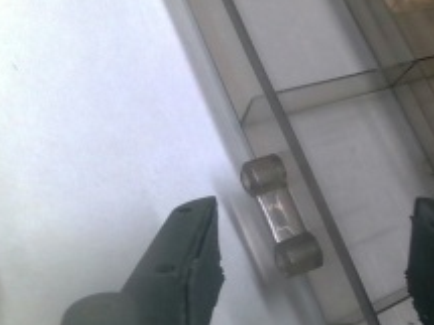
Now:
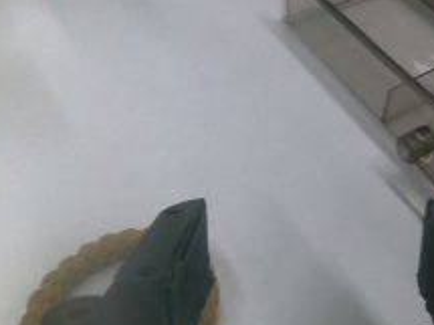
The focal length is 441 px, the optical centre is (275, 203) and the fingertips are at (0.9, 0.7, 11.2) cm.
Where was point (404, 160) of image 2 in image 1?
[245, 189]
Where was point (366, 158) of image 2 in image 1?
[209, 165]
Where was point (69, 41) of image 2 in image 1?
out of view
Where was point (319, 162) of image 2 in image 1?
[152, 158]
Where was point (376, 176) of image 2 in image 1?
[214, 192]
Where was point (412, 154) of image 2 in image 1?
[253, 187]
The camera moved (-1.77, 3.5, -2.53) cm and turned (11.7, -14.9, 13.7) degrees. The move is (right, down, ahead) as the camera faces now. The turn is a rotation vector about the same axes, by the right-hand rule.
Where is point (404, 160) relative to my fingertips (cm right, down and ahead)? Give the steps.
Same point in image 1: (245, 189)
Lens distortion: small
Corrected for the turn = (245, 189) rotated by (-11.7, 14.9, -13.7) degrees = (369, 274)
Disparity in y = 274 - 160 = 114 px
Pixels from centre = 274 - 203 = 71 px
Depth = (focal length * move down - pixels from centre * move ahead) / disparity = (441 * 3.5 - 71 * (-2.53)) / 114 = (1543.5 - (-179.63)) / 114 = 1723.13 / 114 = 15.1 cm
Right of the camera = (x - centre x) * depth / focal length = (404 - 275) * 15.1 / 441 = 4.4 cm
Down from the camera = (y - centre y) * depth / focal length = (160 - 203) * 15.1 / 441 = -1.5 cm
From the fingertips = (right, down, depth) - fingertips = (4.4, -1.5, 15.1) - (0.9, 0.7, 11.2) = (3.5, -2.2, 3.9) cm
Would closing now pinch that exact spot? no
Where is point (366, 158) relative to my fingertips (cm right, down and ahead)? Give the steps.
Same point in image 1: (209, 165)
Lens distortion: small
Corrected for the turn = (209, 165) rotated by (-11.7, 14.9, -13.7) degrees = (327, 258)
Disparity in y = 258 - 158 = 100 px
Pixels from centre = 258 - 203 = 55 px
Depth = (focal length * move down - pixels from centre * move ahead) / disparity = (441 * 3.5 - 55 * (-2.53)) / 100 = (1543.5 - (-139.15)) / 100 = 1682.65 / 100 = 16.8 cm
Right of the camera = (x - centre x) * depth / focal length = (366 - 275) * 16.8 / 441 = 3.5 cm
Down from the camera = (y - centre y) * depth / focal length = (158 - 203) * 16.8 / 441 = -1.7 cm
From the fingertips = (right, down, depth) - fingertips = (3.5, -1.7, 16.8) - (0.9, 0.7, 11.2) = (2.6, -2.4, 5.6) cm
Would closing now pinch that exact spot? no
